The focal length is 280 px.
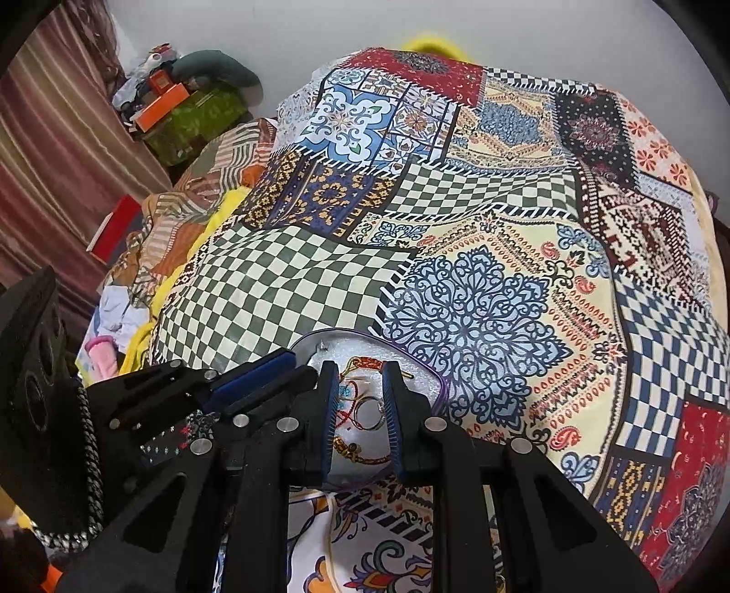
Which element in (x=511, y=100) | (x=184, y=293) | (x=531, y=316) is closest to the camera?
(x=531, y=316)

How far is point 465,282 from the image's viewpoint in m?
0.186

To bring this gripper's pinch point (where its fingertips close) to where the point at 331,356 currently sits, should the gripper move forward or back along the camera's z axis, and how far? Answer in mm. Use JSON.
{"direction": "forward", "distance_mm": 49}

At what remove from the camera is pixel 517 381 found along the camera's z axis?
14.4 cm

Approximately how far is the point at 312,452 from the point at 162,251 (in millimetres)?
738

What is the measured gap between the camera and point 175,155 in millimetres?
1150

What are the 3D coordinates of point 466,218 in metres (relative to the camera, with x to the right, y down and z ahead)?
(0.095, -0.072, 0.223)

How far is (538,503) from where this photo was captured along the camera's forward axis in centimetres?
4.1

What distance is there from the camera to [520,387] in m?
0.140

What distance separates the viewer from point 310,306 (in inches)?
8.68

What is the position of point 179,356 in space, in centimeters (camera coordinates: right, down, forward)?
(-18.2, 5.7, 24.5)

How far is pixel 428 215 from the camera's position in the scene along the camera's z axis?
0.877 ft

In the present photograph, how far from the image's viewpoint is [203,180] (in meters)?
0.757

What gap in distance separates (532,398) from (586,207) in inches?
7.66

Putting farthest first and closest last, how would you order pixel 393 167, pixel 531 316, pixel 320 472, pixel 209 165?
pixel 209 165
pixel 393 167
pixel 531 316
pixel 320 472

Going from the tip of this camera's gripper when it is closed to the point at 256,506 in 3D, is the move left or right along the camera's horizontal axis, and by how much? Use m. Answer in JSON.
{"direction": "left", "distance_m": 0.023}

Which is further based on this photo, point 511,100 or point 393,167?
point 511,100

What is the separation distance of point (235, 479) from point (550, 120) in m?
0.575

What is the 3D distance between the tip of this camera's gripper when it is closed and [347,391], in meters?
0.040

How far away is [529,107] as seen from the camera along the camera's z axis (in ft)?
1.108

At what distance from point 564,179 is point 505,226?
4.20 inches

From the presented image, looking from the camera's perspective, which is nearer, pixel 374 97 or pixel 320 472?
pixel 320 472

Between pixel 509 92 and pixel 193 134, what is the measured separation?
4.313 feet

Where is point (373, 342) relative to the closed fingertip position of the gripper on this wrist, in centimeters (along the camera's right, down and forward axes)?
(0.9, -1.2, 3.5)

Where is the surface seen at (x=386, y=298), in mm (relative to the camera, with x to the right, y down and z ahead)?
(21, -2, 198)

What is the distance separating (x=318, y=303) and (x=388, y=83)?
35.5 centimetres

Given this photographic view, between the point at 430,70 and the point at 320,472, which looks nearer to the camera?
the point at 320,472
